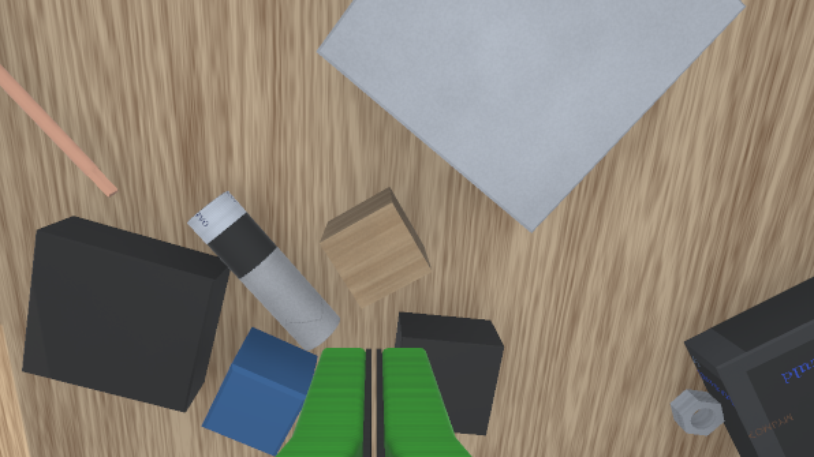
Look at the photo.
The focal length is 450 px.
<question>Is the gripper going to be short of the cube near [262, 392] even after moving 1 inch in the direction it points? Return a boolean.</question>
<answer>True</answer>
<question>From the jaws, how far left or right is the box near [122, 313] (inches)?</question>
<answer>Left: 4 inches</answer>
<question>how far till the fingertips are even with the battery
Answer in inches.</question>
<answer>3 inches</answer>
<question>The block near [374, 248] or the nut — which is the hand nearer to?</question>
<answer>The block</answer>
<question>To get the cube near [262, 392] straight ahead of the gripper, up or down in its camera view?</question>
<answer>Down</answer>
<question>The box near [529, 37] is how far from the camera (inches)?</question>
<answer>5 inches</answer>
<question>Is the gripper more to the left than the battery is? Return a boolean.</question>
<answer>False</answer>
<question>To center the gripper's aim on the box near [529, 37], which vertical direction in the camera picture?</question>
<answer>Up</answer>
